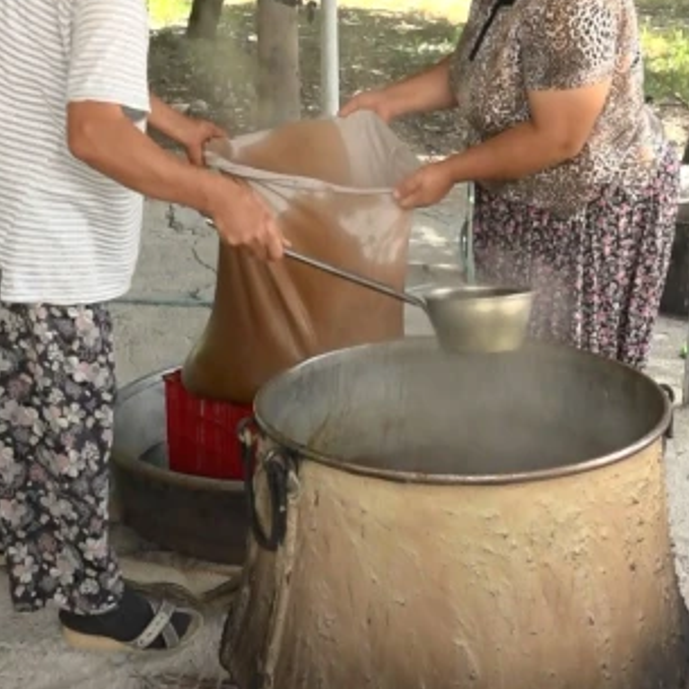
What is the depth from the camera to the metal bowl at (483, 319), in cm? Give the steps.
Opposite edges: (421, 305), (532, 305)
Actual size across the line of sight ≈ 18.9 cm
Size in pixels = 532 − 421 = 111 px
Focal length ≈ 1460 px
Distance = focal length × actual size ÷ size in pixels = 1460 × 18.9 ÷ 111 = 248.6 cm
